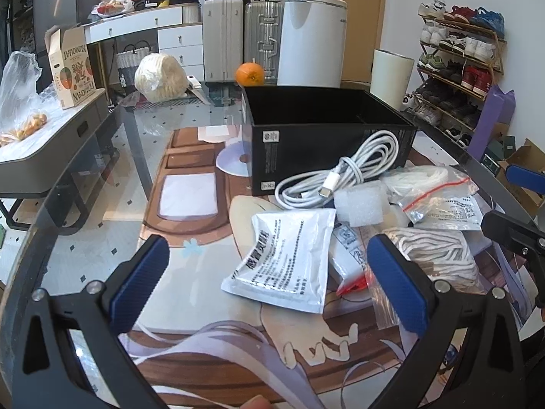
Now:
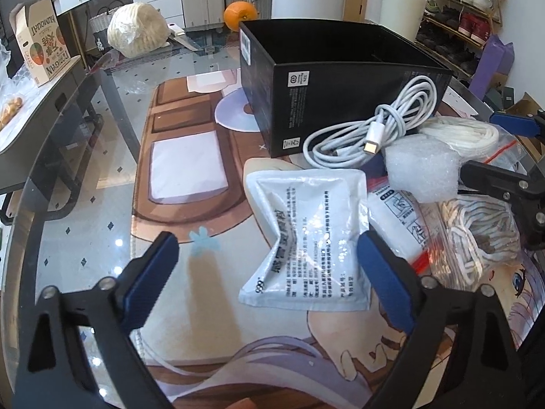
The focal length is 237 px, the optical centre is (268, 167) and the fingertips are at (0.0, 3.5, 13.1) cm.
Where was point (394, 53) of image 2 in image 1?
[368, 112]
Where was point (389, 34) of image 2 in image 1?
[367, 96]
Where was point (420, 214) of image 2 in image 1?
[362, 241]
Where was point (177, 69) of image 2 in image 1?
[193, 117]
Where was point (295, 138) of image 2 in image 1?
[270, 182]
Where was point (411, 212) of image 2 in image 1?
[355, 240]
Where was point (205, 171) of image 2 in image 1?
[201, 200]
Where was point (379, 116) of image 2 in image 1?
[337, 167]
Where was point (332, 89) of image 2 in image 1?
[301, 144]
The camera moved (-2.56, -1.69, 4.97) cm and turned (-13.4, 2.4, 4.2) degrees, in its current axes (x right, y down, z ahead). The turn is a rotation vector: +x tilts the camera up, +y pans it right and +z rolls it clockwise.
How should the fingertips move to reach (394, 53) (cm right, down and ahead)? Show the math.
Same point in image 1: (368, 112)
Lens distortion: too large to triangulate
Depth by eye: about 22.2 cm
Right of the camera: about 14.4 cm
Down from the camera: about -13.1 cm
From the fingertips = (right, down, depth) - fingertips = (14.4, -13.1, 22.2) - (0.0, 3.5, 13.1) = (14.4, -16.6, 9.1) cm
Would the fingertips close on that exact spot? no
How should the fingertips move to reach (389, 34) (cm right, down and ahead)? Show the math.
Same point in image 1: (367, 96)
Lens distortion: too large to triangulate
Depth by eye: about 21.8 cm
Right of the camera: about 14.1 cm
Down from the camera: about -15.5 cm
From the fingertips = (right, down, depth) - fingertips = (14.1, -15.5, 21.8) - (0.0, 3.5, 13.1) = (14.1, -19.0, 8.7) cm
Would the fingertips close on that exact spot? no
